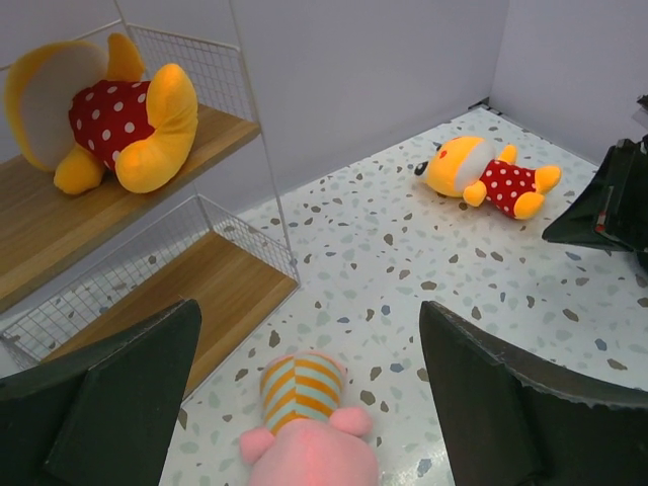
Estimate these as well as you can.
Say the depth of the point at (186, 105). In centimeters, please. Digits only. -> 30.1
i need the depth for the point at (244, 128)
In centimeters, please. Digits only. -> 37.0
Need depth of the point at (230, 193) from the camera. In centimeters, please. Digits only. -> 66.0
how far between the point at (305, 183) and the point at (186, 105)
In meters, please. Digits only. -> 0.424
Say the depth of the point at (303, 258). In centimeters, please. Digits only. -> 59.1
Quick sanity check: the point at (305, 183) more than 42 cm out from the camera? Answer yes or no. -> yes
